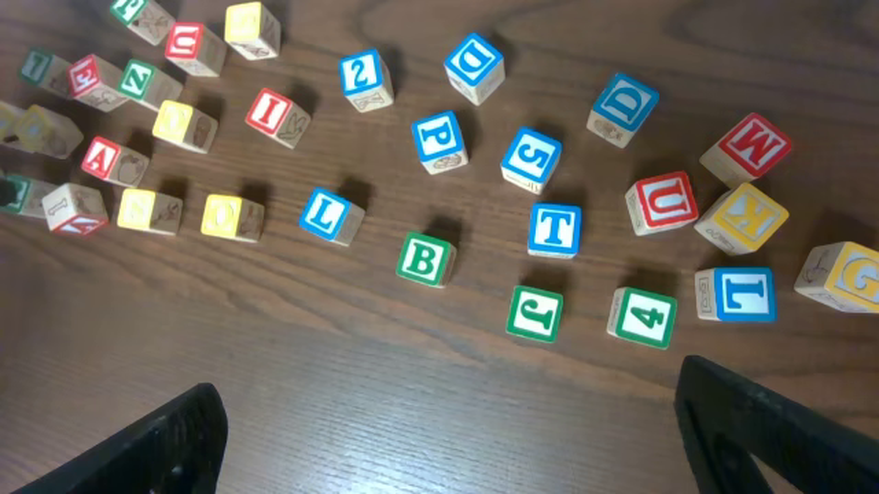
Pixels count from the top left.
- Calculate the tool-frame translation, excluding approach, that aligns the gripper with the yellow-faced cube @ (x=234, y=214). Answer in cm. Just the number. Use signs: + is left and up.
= [+14.7, -4.3]
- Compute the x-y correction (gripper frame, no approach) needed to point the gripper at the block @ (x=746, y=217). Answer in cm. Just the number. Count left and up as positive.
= [-17.9, -2.0]
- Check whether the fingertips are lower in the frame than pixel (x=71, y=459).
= no
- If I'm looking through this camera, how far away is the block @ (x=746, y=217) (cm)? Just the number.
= 25.5
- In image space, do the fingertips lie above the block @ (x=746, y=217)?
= no
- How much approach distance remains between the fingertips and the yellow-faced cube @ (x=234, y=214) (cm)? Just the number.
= 22.9
